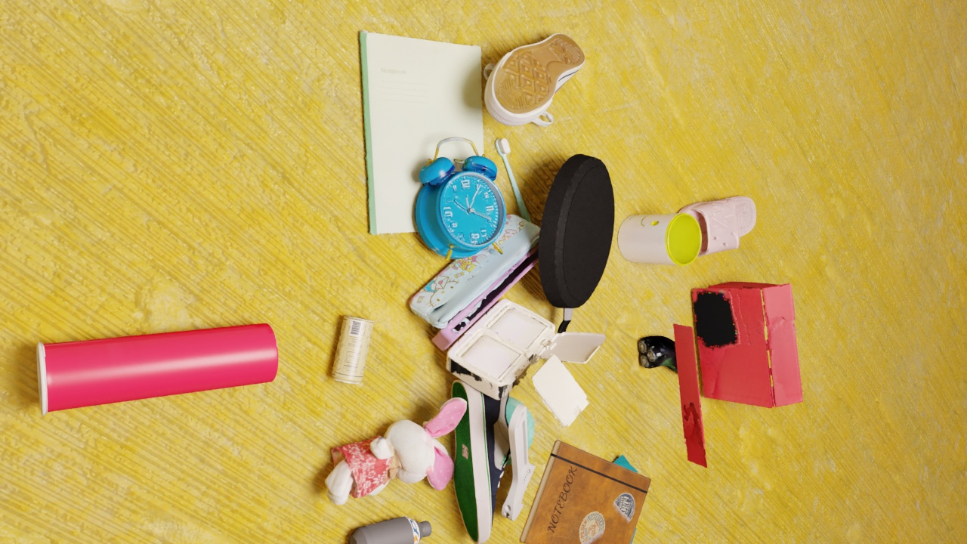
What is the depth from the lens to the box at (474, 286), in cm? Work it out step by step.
Edges: (428, 323), (535, 224)
True size parallel to the image plane ≈ 19.9 cm
Size in the image = sqrt((535 - 428)^2 + (323 - 224)^2) = 146 px
Focal length ≈ 690 px
Distance from the camera = focal length * true size / size in the image = 690 * 19.9 / 146 = 94.0 cm
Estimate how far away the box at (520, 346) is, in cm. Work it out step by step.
Edges: (446, 352), (587, 404)
True size parallel to the image plane ≈ 19.8 cm
Size in the image = sqrt((587 - 446)^2 + (404 - 352)^2) = 150 px
Distance from the camera = focal length * true size / size in the image = 690 * 19.8 / 150 = 91.1 cm
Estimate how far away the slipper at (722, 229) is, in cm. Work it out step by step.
Edges: (679, 212), (750, 198)
True size parallel to the image plane ≈ 12.9 cm
Size in the image = sqrt((750 - 679)^2 + (212 - 198)^2) = 72 px
Distance from the camera = focal length * true size / size in the image = 690 * 12.9 / 72 = 123.6 cm
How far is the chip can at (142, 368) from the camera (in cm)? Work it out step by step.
Edges: (38, 379), (277, 356)
True size parallel to the image plane ≈ 24.9 cm
Size in the image = sqrt((277 - 38)^2 + (379 - 356)^2) = 240 px
Distance from the camera = focal length * true size / size in the image = 690 * 24.9 / 240 = 71.6 cm
